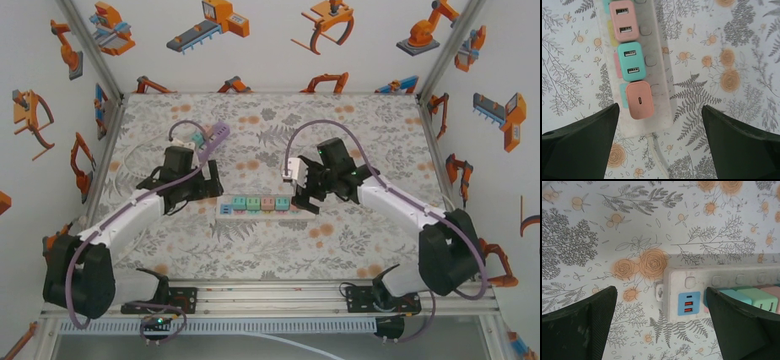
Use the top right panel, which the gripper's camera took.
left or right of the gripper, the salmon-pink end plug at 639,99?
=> Left.
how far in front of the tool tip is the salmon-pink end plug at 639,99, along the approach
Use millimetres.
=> 14 millimetres.
